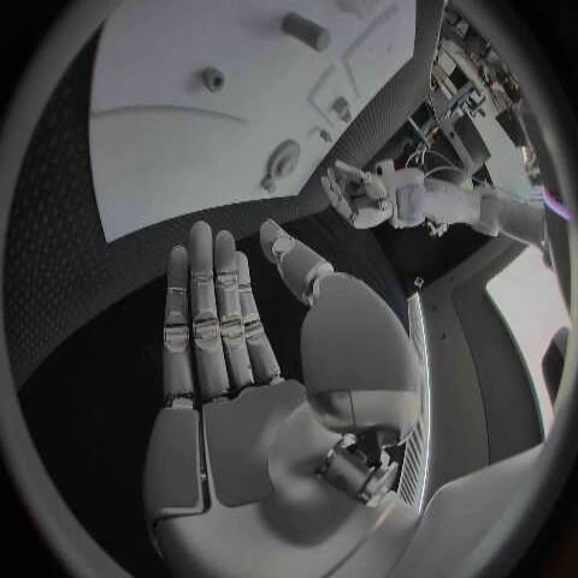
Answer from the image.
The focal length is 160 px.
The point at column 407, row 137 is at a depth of eighty-two centimetres.
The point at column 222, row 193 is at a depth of twenty centimetres.
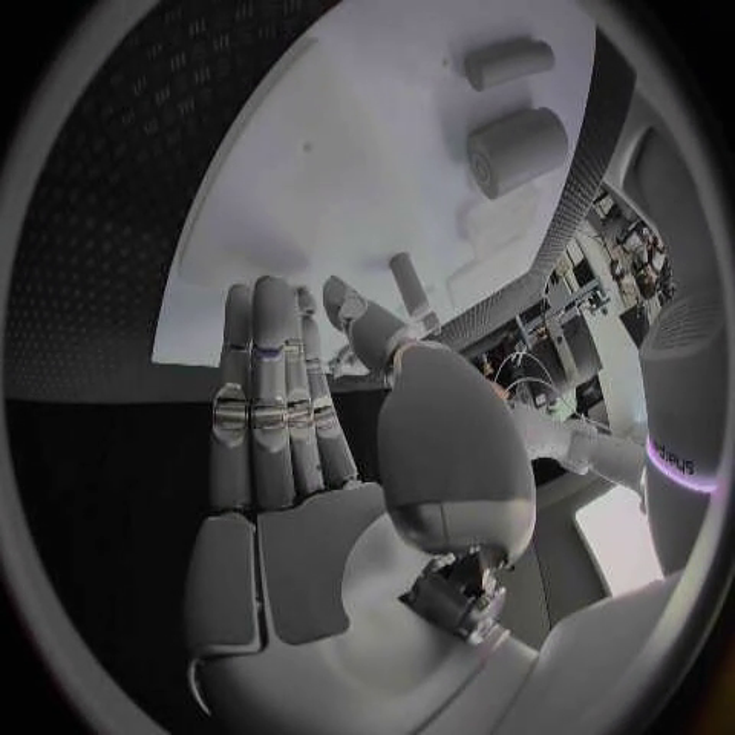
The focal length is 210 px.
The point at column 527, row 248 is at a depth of twenty-two centimetres.
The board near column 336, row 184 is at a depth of nine centimetres.
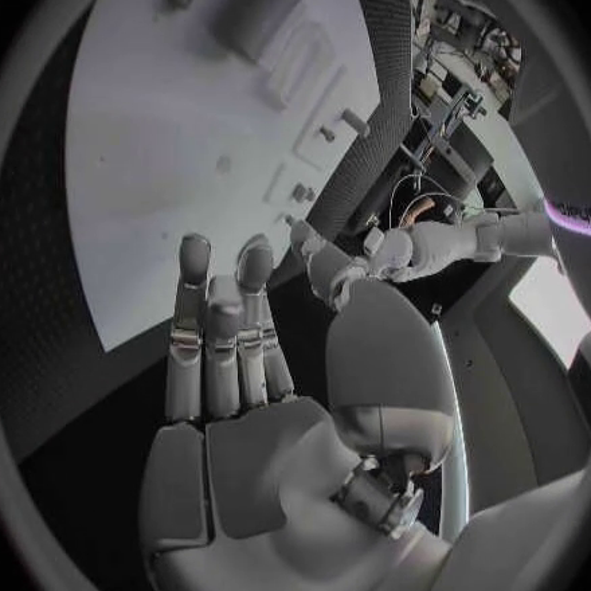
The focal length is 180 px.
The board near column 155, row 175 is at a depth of ten centimetres.
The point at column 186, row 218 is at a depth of fifteen centimetres.
